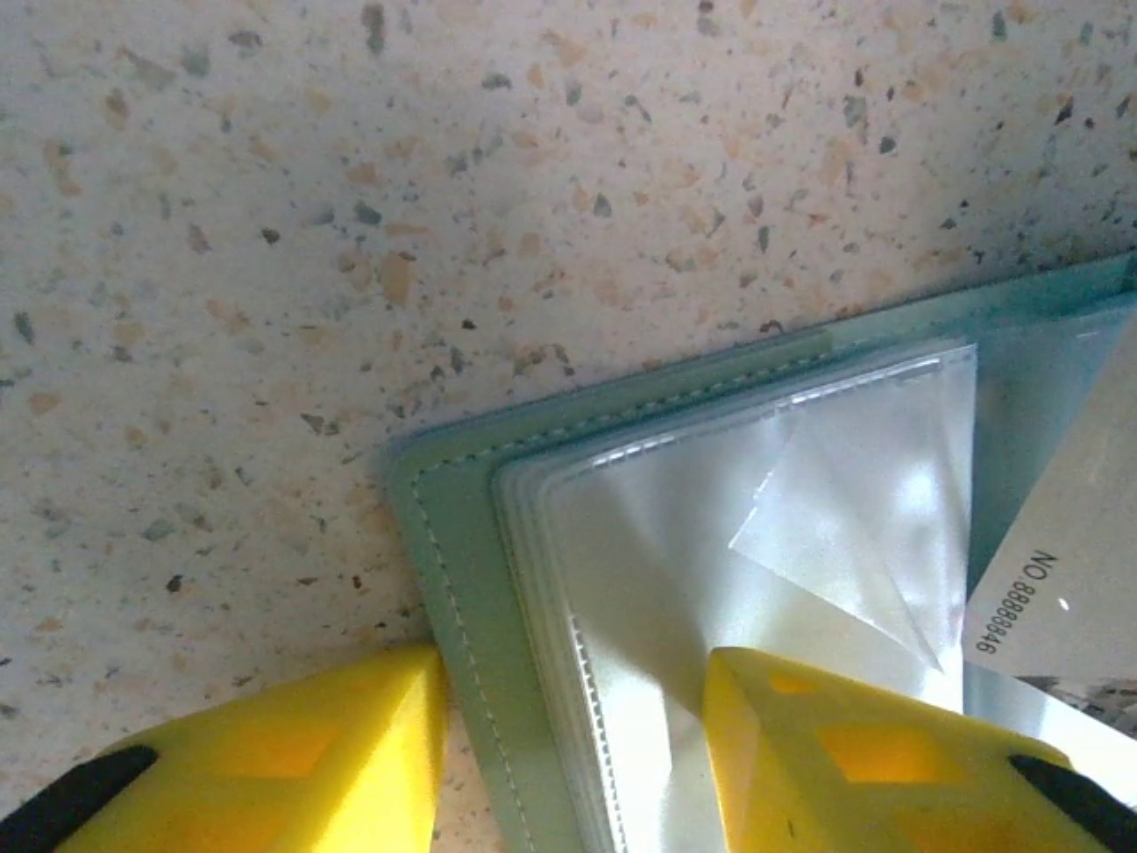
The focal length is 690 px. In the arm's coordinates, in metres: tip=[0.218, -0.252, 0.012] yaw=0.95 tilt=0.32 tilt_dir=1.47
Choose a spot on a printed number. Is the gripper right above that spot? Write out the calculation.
Printed number: at (1047, 569)
Going straight down, the gripper lands at: (577, 679)
Gap right in the image ≈ 0.062 m
Gap up in the image ≈ 0.015 m
Image right, in the arm's axes = (cos(yaw), sin(yaw)) = (cos(0.95), sin(0.95)) = (0.582, 0.813)
Image up, in the arm's axes = (-sin(yaw), cos(yaw)) = (-0.813, 0.582)
Move = gap right · image right + gap up · image up = 0.062 · (0.582, 0.813) + 0.015 · (-0.813, 0.582) = (0.024, 0.059) m
New position = tip + move = (0.218, -0.252) + (0.024, 0.059) = (0.242, -0.193) m
Length of the move = √(0.024² + 0.059²) = 0.064 m
Lined up (within 0.02 m)? 0.064 ≥ 0.02, so no
